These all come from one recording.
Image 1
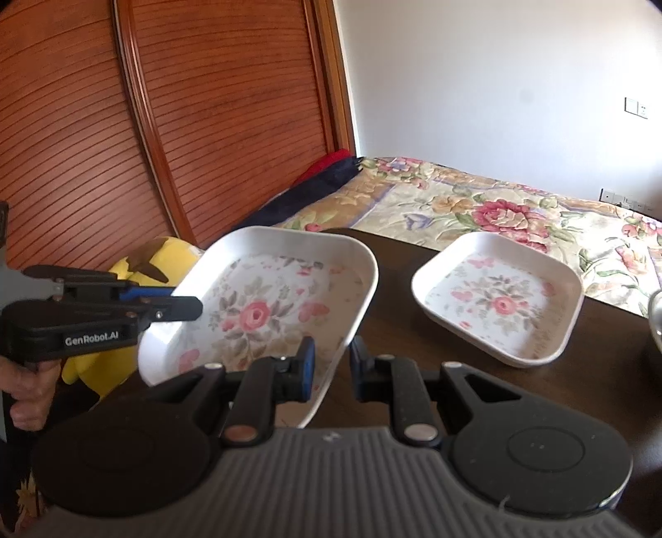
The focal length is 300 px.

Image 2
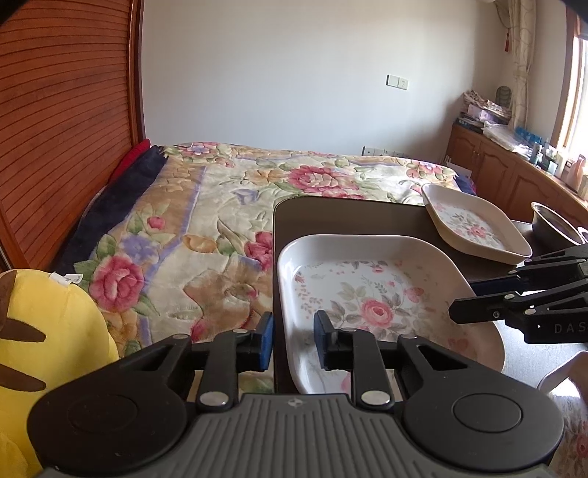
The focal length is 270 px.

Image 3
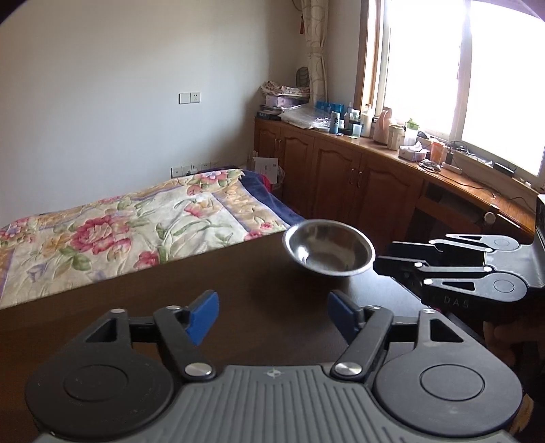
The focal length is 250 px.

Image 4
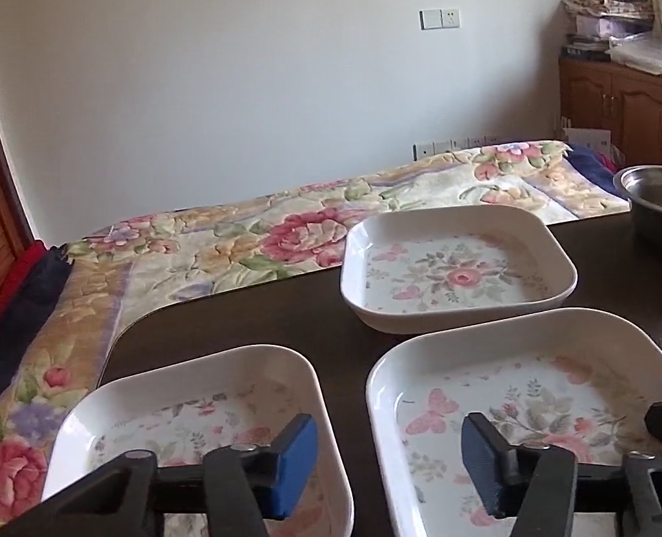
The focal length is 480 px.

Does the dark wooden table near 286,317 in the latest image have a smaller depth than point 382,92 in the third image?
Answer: yes
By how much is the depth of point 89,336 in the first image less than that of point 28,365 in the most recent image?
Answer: 54.3 cm
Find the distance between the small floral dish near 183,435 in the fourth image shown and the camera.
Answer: ~24.0 cm
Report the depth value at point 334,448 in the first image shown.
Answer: ~5.3 cm
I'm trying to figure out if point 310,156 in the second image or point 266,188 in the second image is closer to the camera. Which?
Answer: point 266,188 in the second image
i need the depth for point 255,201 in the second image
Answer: ~82.8 cm
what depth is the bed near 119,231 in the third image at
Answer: ~87.1 cm
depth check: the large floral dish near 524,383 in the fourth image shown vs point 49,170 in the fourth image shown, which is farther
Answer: point 49,170 in the fourth image shown
